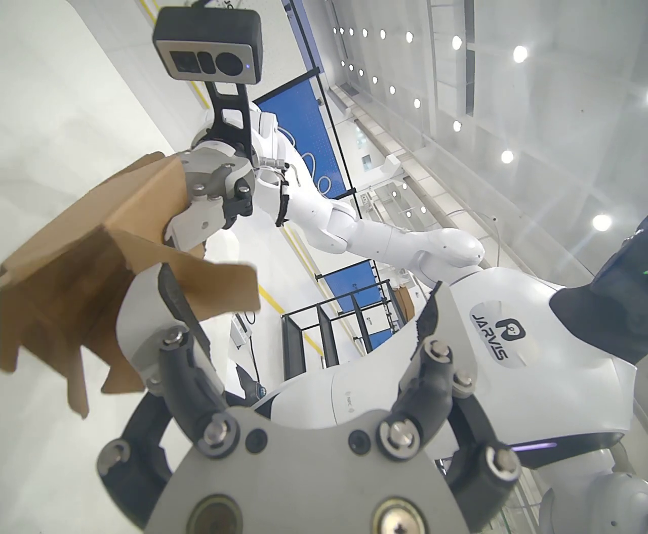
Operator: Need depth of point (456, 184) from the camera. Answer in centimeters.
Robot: The depth is 480.4 cm.
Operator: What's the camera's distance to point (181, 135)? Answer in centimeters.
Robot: I'd estimate 184.8 cm.
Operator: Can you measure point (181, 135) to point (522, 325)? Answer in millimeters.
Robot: I get 2309 mm.
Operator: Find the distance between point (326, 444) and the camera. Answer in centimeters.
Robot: Estimated at 5.5 cm.
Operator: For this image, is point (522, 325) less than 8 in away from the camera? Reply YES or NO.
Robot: NO
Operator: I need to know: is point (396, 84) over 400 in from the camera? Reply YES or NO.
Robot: NO
